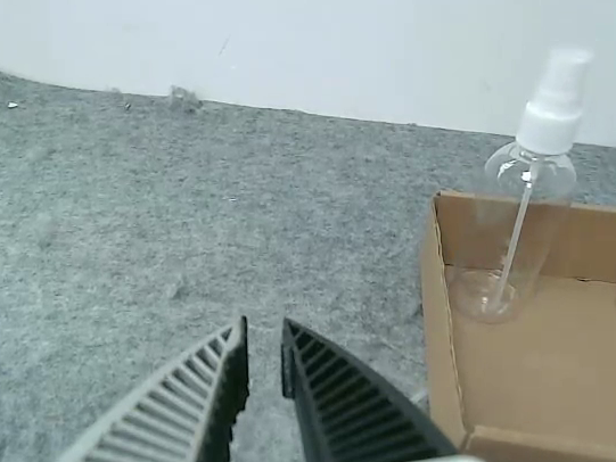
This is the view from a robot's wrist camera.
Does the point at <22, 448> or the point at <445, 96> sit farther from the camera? I'd go with the point at <445, 96>.
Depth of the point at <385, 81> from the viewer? Close to 0.487 m.
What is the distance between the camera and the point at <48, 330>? The point at <48, 330> sits about 0.285 m away.
